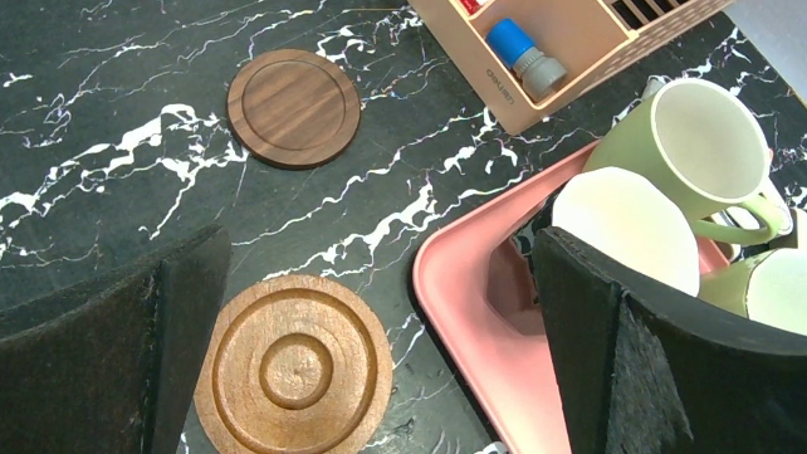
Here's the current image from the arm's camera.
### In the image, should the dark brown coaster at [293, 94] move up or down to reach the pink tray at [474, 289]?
Down

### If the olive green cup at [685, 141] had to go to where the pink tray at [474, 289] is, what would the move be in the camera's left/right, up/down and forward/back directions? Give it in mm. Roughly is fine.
Left: 135 millimetres / down: 96 millimetres / forward: 6 millimetres

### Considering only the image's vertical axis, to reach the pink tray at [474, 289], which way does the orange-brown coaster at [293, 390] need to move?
Up

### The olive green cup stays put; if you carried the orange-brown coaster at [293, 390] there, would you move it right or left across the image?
Right

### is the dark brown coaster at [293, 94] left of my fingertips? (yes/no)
Yes

